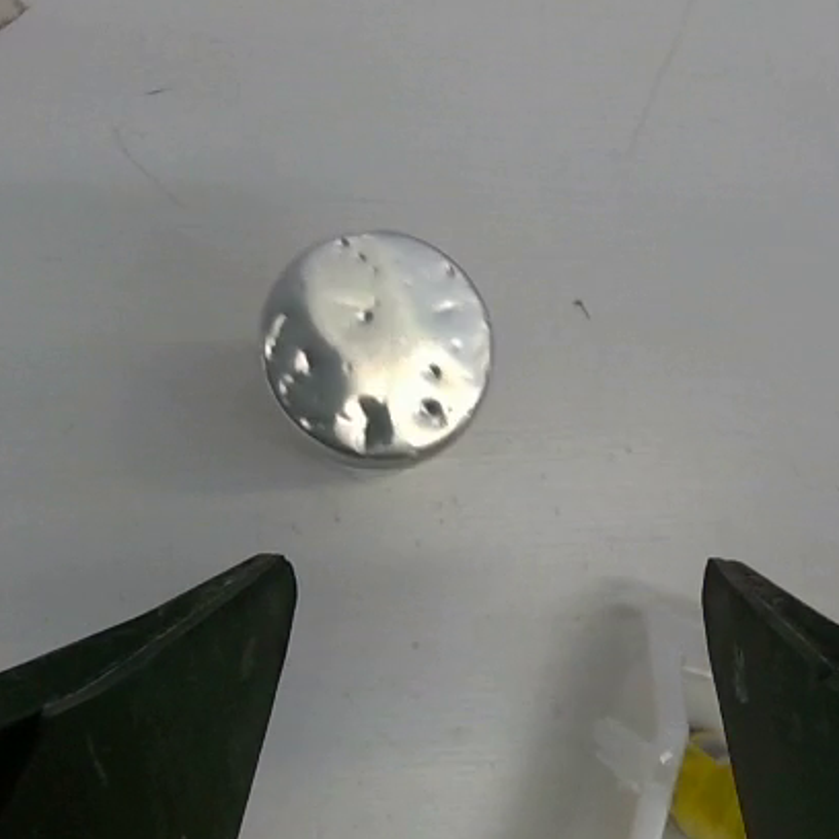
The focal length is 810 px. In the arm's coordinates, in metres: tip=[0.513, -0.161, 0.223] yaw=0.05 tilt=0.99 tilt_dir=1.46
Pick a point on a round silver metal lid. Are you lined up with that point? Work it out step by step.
Round silver metal lid: pixel (377, 338)
Going straight down, the gripper lands at: (405, 565)
Gap right in the image ≈ -0.020 m
Gap up in the image ≈ 0.057 m
Image right, in the arm's axes = (cos(yaw), sin(yaw)) = (cos(0.05), sin(0.05)) = (0.999, 0.050)
Image up, in the arm's axes = (-sin(yaw), cos(yaw)) = (-0.050, 0.999)
Move = gap right × image right + gap up × image up = -0.020 × (0.999, 0.050) + 0.057 × (-0.050, 0.999) = (-0.023, 0.056) m
New position = tip + move = (0.513, -0.161) + (-0.023, 0.056) = (0.490, -0.105) m
Distance to move = √((-0.023)² + 0.056²) = 0.061 m
Lined up (within 0.02 m)? 0.061 ≥ 0.02, so no
